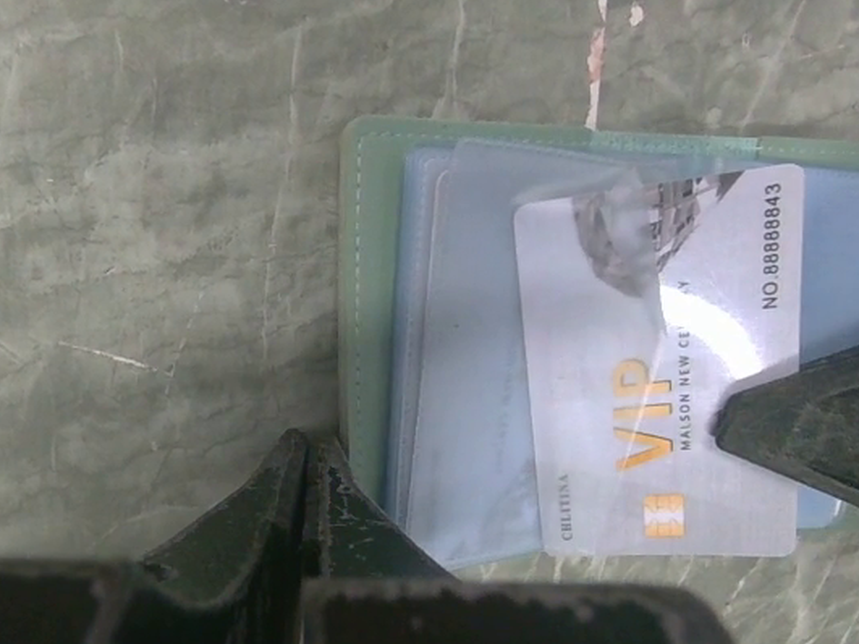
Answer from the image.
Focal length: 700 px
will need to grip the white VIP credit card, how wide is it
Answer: 5.5cm
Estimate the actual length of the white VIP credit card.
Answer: 8.2cm
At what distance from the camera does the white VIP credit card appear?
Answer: 14.4cm
